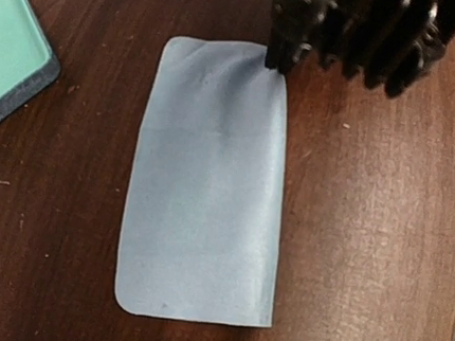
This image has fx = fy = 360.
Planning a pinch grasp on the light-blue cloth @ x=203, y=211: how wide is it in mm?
about 69 mm
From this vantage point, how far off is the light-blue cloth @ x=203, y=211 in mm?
about 154 mm
